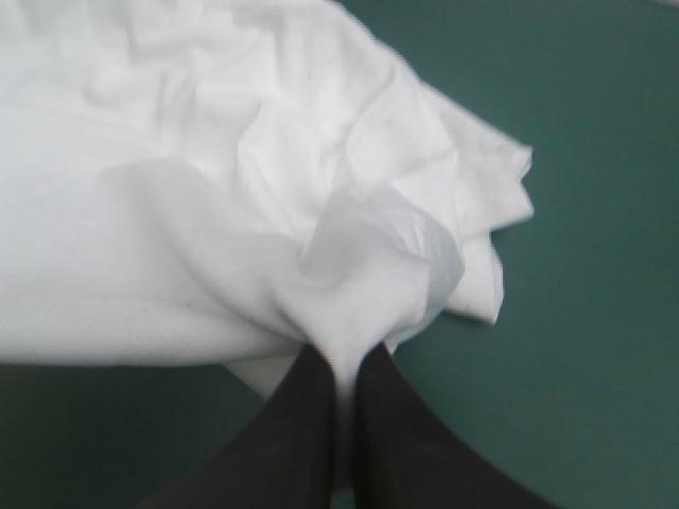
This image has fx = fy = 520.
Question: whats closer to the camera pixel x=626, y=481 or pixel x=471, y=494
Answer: Pixel x=471, y=494

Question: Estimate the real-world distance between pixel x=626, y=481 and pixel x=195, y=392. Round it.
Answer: 21 centimetres

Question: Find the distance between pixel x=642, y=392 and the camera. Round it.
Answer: 26 centimetres

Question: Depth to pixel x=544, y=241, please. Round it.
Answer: 29 centimetres

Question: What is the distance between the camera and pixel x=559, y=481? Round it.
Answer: 26 centimetres

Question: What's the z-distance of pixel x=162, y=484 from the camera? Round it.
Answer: 26 centimetres

